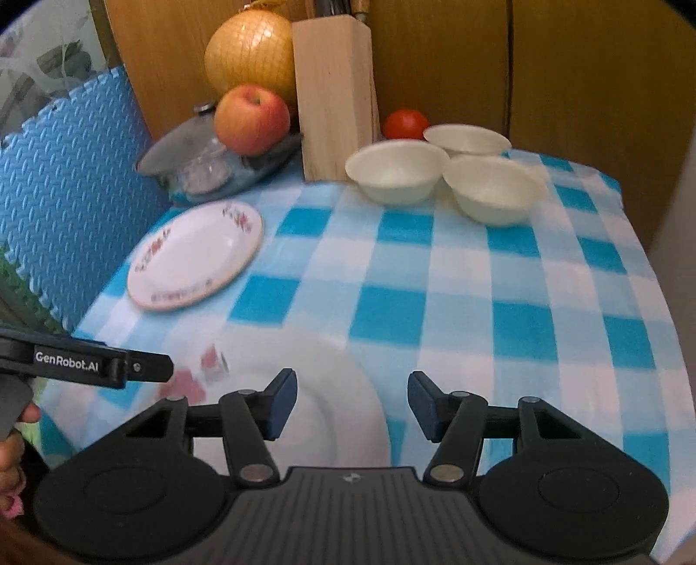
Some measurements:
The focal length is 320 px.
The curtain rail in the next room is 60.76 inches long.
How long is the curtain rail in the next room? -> 60.76 inches
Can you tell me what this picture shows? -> A black two-fingered gripper is held over a table with a checked cloth, where there are plates, pale bowls, a lidded pan, fruit and a wooden block.
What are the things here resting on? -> They are on a table covered with a blue-and-white checked cloth.
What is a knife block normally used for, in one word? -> Storage
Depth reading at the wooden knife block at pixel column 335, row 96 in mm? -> 326 millimeters.
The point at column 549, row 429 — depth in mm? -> 72 millimeters.
